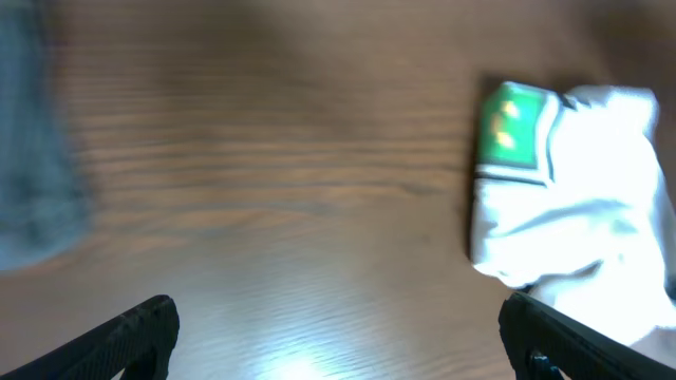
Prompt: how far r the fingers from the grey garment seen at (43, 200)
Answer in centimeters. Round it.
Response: 21 cm from the fingertips.

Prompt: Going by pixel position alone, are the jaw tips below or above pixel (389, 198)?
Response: The jaw tips appear below pixel (389, 198) in the frame.

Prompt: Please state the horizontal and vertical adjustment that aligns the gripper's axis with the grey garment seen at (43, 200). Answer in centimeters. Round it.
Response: Move 18 cm left and 2 cm down.

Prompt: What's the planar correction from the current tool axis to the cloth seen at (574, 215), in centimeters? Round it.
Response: Shift 20 cm right and 7 cm down.

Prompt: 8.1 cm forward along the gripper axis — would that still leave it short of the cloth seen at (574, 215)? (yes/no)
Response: Yes.

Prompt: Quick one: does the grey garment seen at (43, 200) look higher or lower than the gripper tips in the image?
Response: In the image, the grey garment seen at (43, 200) appears higher than the gripper tips.

